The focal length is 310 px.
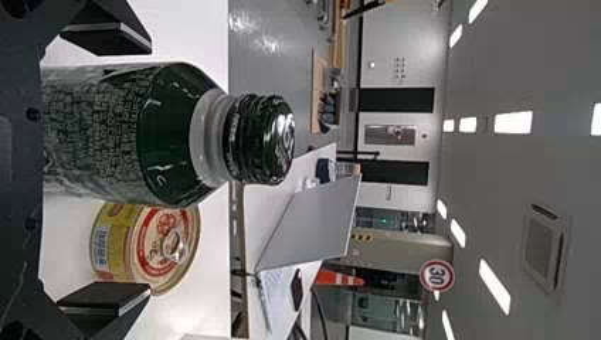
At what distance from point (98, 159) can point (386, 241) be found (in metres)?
8.061

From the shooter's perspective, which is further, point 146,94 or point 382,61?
point 382,61

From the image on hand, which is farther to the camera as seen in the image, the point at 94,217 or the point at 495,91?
the point at 495,91

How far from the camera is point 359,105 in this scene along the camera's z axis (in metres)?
10.576

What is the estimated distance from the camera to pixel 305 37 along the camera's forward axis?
12.795ft

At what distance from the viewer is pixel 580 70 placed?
9.468ft

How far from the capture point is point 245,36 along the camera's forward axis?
258.1cm

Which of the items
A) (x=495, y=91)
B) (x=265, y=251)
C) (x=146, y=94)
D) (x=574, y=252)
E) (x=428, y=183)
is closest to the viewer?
(x=146, y=94)

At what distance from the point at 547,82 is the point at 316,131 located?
2.829 meters

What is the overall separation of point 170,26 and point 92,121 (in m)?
0.132

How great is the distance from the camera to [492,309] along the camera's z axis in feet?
15.150

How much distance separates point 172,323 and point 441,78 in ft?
35.937

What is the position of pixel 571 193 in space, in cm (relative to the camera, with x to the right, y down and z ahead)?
(255.6, 23.2, 286.4)

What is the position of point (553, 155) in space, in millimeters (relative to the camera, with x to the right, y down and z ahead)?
(2676, -146, 3217)

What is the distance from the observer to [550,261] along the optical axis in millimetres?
3110

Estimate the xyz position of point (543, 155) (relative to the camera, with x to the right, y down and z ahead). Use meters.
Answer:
(2.744, -0.156, 3.435)

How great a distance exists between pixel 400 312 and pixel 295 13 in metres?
10.825

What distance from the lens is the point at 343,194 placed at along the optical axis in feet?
2.864

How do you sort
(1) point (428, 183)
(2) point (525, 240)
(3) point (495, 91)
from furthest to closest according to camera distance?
(1) point (428, 183), (3) point (495, 91), (2) point (525, 240)

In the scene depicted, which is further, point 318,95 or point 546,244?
point 318,95

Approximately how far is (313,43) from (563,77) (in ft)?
9.431

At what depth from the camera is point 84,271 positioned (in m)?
0.192

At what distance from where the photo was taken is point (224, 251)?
1.259 ft
